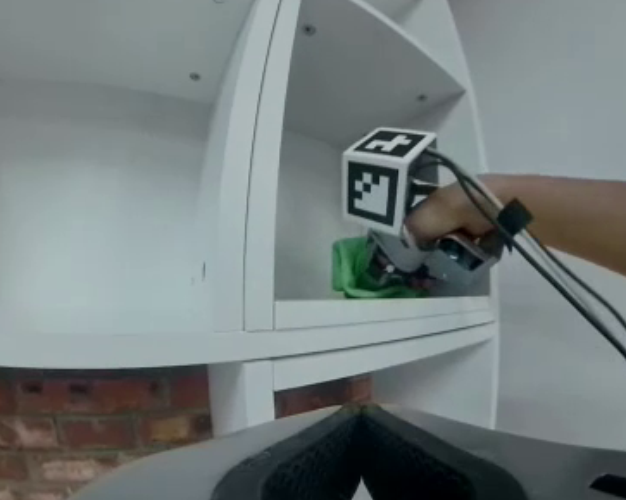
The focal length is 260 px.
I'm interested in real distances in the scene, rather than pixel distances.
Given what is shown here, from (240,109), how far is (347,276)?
0.216 meters

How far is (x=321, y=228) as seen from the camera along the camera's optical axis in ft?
1.495

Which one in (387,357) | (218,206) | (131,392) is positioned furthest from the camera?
(131,392)

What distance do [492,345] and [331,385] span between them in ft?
1.072

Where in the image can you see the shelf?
[69, 331]

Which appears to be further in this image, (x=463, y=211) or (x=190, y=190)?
(x=190, y=190)

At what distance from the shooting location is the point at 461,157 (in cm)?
32.2

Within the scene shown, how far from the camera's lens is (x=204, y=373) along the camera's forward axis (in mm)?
382

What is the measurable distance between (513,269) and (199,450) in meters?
0.697

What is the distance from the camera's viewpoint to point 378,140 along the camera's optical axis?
233mm

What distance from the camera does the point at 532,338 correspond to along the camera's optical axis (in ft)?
1.500

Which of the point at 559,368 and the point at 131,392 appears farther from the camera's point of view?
the point at 559,368

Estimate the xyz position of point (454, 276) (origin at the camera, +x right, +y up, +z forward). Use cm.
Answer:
(14.1, -2.5, 23.6)

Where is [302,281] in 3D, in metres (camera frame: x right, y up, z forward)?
(-0.017, -0.052, 0.426)

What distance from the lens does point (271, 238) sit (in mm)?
143

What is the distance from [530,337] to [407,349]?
1.737ft

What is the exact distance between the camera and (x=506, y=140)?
56.1 centimetres

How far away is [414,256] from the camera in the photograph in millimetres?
231

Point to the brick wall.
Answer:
(21, 433)
